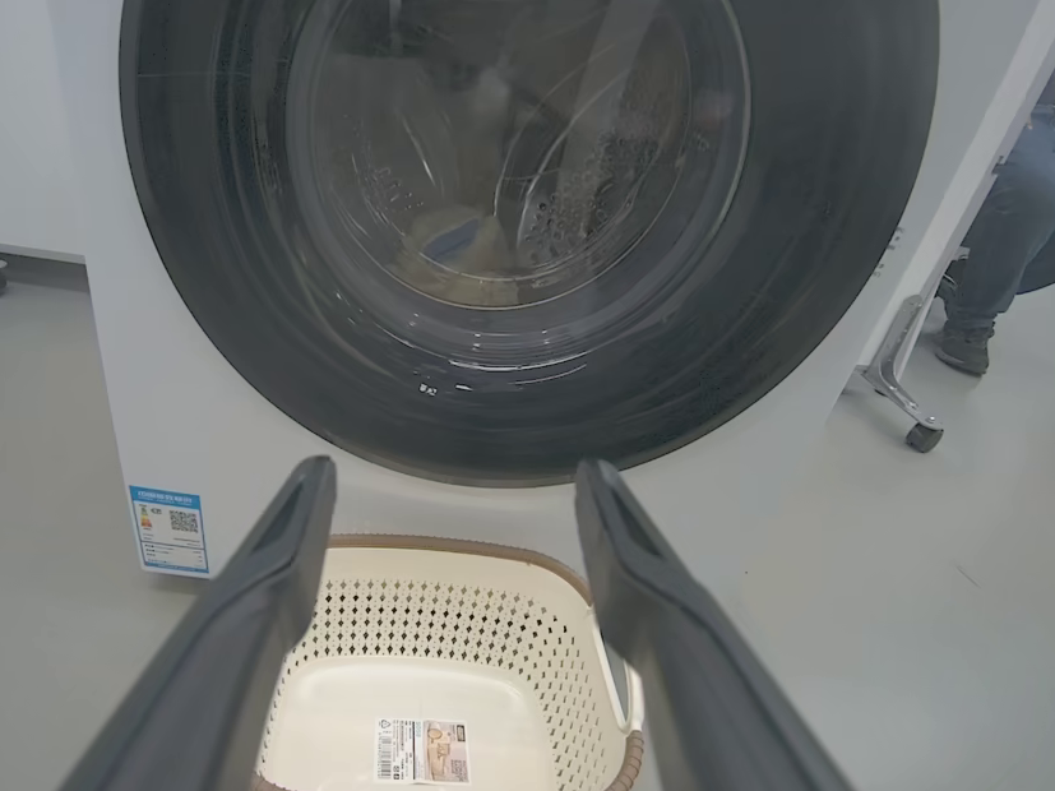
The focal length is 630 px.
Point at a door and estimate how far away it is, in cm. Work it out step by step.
Location: (826, 198)
Edges: (143, 214), (901, 214)
Apparent size = 901 − 143 = 758 px
True size ≈ 47.4 cm
Depth = focal length × true size / apparent size = 630 × 47.4 / 758 = 39.4 cm
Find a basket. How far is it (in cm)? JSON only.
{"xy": [452, 554], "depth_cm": 55.3}
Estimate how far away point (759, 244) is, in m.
0.401
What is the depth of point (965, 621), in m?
0.759
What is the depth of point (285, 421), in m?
0.510
